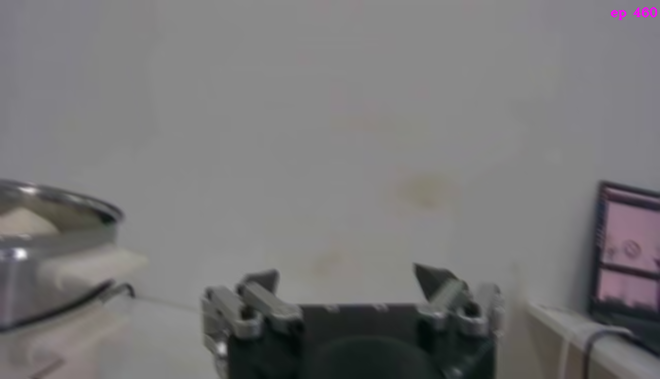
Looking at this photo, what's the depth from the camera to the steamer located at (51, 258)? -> 27.4 cm.
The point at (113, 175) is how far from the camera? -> 66.6 cm.
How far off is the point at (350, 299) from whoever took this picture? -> 65.6 cm.
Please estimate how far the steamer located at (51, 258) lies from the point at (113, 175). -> 45.1 cm.
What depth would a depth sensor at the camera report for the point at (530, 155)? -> 64.4 cm.
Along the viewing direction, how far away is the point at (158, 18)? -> 65.6 cm.
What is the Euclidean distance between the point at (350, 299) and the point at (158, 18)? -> 66.2 cm.
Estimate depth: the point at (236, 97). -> 65.1 cm.
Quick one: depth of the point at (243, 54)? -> 64.7 cm.
